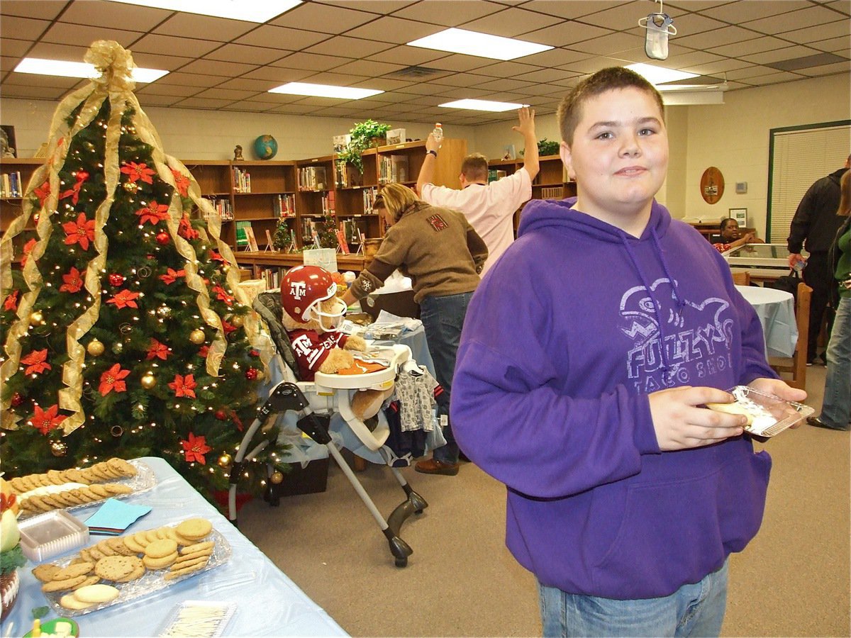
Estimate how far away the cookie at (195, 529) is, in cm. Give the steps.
Opposite edges: (175, 533), (212, 524)
True span ≈ 6.8 cm
Span in the image = √((212 − 175)² + (533 − 524)²) = 38 px
Focal length ≈ 640 px
Depth = focal length × true span ÷ span in the image = 640 × 6.8 ÷ 38 = 114.5 cm
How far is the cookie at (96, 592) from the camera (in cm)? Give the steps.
Opposite edges: (75, 596), (119, 591)
True span ≈ 7.0 cm
Span in the image = √((119 − 75)² + (596 − 591)²) = 44 px
Depth = focal length × true span ÷ span in the image = 640 × 7.0 ÷ 44 = 101.8 cm
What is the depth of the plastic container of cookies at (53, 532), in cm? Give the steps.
Opposite edges: (21, 548), (86, 526)
True span ≈ 12.7 cm
Span in the image = √((86 − 21)² + (548 − 526)²) = 69 px
Depth = focal length × true span ÷ span in the image = 640 × 12.7 ÷ 69 = 117.8 cm
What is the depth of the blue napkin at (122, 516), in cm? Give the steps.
Opposite edges: (85, 522), (151, 508)
True span ≈ 13.5 cm
Span in the image = √((151 − 85)² + (522 − 508)²) = 67 px
Depth = focal length × true span ÷ span in the image = 640 × 13.5 ÷ 67 = 129.0 cm
